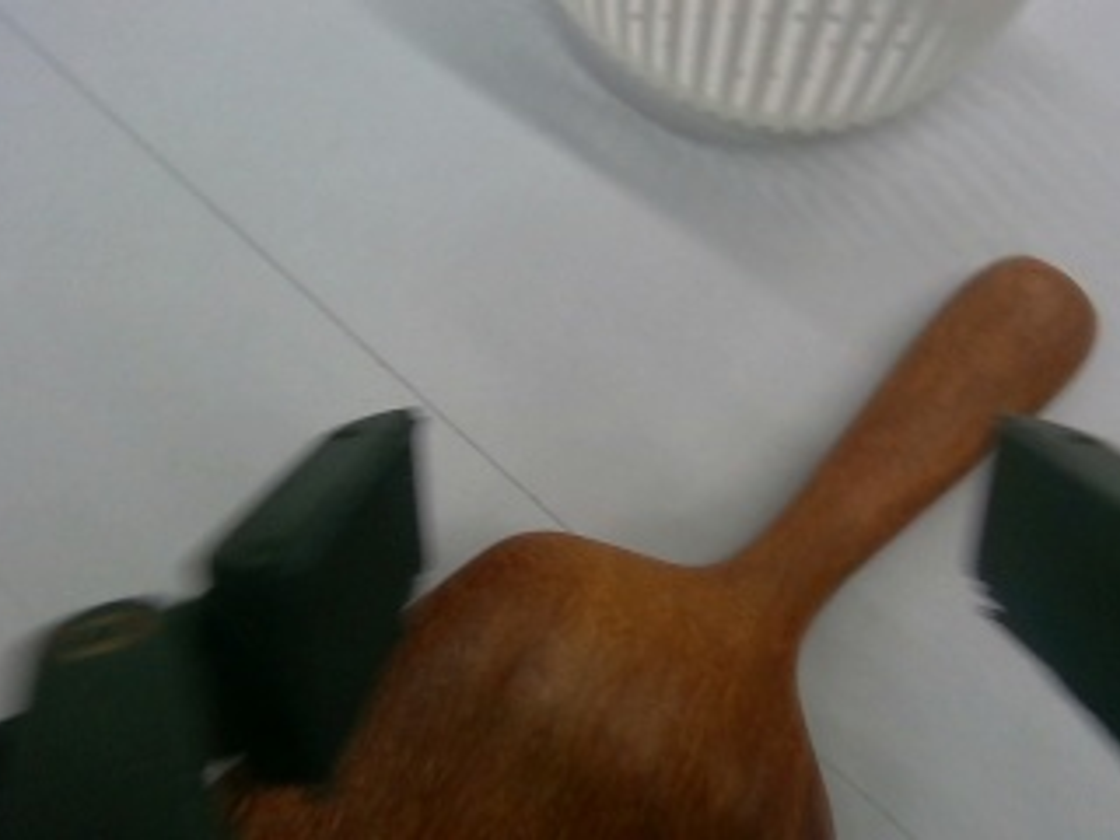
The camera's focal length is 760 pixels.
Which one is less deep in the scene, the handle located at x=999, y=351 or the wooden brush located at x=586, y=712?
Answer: Pretty sure it's the wooden brush.
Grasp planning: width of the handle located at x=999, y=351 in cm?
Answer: Something like 2.2 cm.
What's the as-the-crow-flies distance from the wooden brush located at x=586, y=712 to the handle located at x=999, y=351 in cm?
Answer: It's about 10.5 cm.
